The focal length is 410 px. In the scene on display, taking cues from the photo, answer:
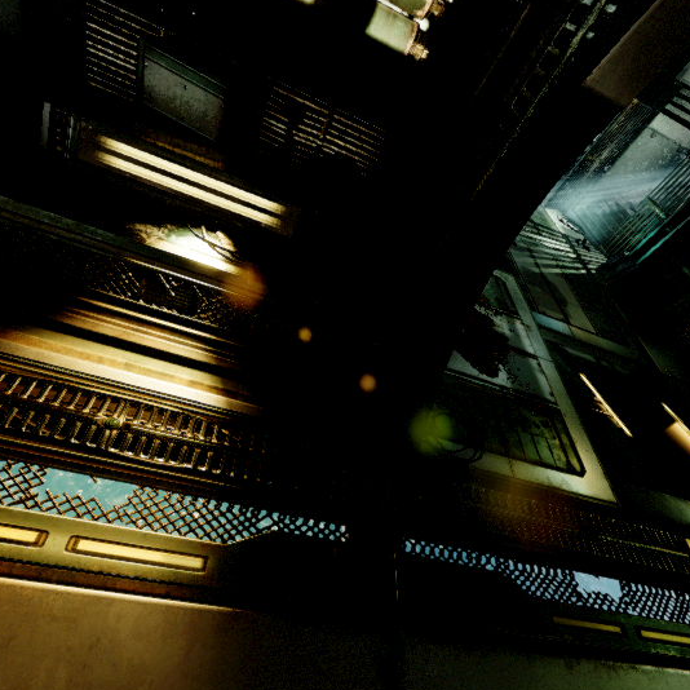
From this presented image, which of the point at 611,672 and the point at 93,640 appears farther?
the point at 611,672

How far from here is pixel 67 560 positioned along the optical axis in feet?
6.05

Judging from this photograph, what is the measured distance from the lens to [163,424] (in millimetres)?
2493

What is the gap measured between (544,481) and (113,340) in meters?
3.59

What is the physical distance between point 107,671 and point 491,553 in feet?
7.82

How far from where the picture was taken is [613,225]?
12.1m

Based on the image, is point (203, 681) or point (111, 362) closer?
point (203, 681)

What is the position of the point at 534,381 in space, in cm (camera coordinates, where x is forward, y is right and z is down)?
(453, 204, 41)

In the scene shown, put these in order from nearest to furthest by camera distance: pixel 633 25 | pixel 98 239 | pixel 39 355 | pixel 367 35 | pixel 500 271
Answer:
1. pixel 633 25
2. pixel 39 355
3. pixel 98 239
4. pixel 367 35
5. pixel 500 271

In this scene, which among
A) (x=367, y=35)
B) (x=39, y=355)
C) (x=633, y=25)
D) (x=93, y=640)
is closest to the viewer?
(x=93, y=640)

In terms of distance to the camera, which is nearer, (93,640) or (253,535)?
(93,640)

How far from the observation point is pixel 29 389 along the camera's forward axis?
2303mm

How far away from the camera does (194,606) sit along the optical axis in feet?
6.43

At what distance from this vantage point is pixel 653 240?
9.73m

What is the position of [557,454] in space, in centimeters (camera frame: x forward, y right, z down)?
(388, 197, 102)

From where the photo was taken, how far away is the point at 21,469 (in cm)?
210

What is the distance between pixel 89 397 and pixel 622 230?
1360 centimetres

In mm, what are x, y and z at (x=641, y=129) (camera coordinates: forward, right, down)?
(11629, 8003, -5791)

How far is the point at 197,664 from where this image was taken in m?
1.82

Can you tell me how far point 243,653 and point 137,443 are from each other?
1.23 meters

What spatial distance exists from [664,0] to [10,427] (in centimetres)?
362

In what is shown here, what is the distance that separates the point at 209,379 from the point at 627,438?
4830 millimetres

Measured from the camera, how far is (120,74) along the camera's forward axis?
12.7 ft
